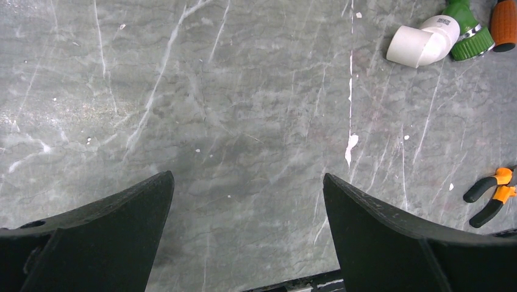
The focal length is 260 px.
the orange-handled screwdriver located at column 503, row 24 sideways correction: right: 325 millimetres
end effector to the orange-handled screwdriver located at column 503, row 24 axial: 264 millimetres
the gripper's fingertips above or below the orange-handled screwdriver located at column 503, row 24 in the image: below
